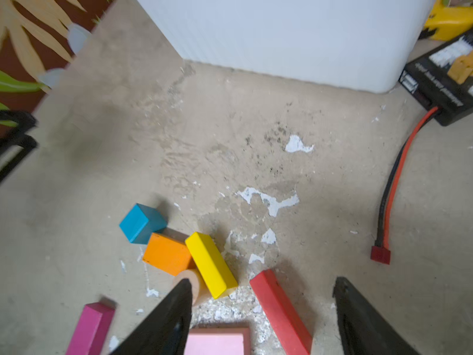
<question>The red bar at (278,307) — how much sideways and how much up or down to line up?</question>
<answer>0.6 inches to the right and 2.6 inches down</answer>
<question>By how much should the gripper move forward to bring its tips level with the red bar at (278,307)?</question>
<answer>Approx. 1.3 inches</answer>
